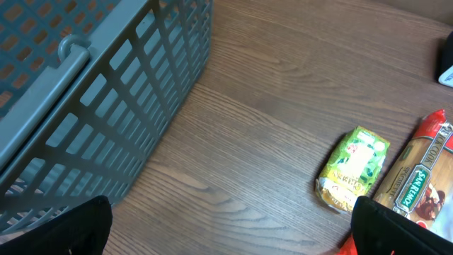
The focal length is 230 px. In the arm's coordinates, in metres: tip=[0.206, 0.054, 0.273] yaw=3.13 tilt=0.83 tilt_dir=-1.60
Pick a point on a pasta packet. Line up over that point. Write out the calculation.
Pasta packet: pixel (347, 179)
Spot straight below the gripper: (221, 216)
Gap right in the image ≈ 0.188 m
Gap up in the image ≈ 0.052 m
Image right, in the arm's axes = (cos(yaw), sin(yaw)) = (cos(3.13), sin(3.13)) = (-1.000, 0.012)
Image up, in the arm's axes = (-sin(yaw), cos(yaw)) = (-0.012, -1.000)
Move = gap right × image right + gap up × image up = 0.188 × (-1.000, 0.012) + 0.052 × (-0.012, -1.000) = (-0.189, -0.050) m
New position = tip + move = (0.206, 0.054) + (-0.189, -0.050) = (0.017, 0.004) m
Distance to move = √((-0.189)² + (-0.050)²) = 0.196 m
Already lined up (within 0.02 m)? 0.196 ≥ 0.02, so no
